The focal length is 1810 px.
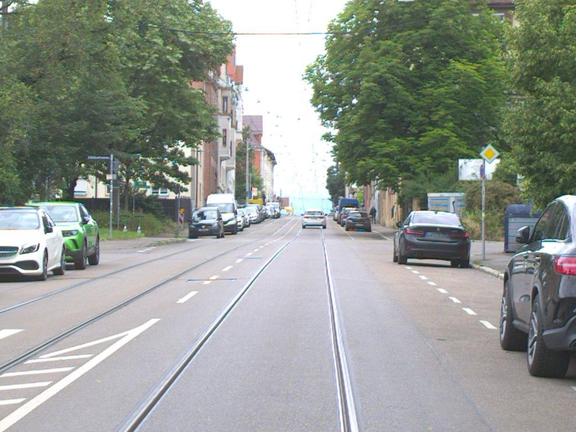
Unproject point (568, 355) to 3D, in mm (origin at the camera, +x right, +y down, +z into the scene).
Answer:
(2498, 1231, 16187)

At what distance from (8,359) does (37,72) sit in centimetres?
5464

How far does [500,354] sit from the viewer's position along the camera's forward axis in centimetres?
1885

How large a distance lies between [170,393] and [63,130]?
58242mm

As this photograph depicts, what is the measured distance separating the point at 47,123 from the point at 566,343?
56.1 meters

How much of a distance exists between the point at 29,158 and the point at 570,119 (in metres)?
29.9

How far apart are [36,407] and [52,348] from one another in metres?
5.71

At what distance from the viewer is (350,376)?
51.2ft

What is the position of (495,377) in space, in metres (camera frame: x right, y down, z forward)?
(1.86, 1.44, 16.27)

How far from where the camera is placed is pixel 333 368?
53.4 feet

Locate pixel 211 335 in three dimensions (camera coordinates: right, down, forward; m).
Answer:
(-0.84, 1.32, 20.01)

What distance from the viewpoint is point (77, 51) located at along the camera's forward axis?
71.6 meters

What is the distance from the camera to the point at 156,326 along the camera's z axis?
21.5m

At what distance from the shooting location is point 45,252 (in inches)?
1357

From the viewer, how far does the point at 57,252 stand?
114 ft

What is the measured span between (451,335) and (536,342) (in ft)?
7.03

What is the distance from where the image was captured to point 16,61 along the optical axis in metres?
66.5

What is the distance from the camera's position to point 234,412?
12889mm
